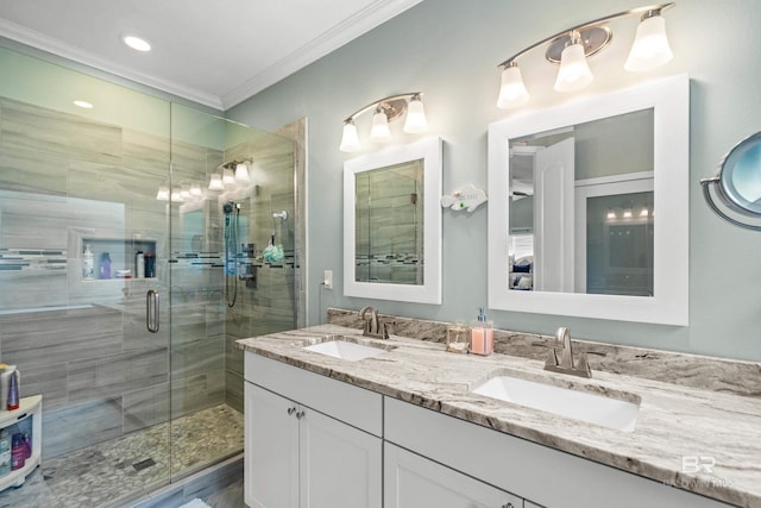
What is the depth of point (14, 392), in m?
1.85
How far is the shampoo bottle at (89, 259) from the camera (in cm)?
213.7
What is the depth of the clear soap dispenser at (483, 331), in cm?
140.3
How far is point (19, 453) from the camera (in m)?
1.82
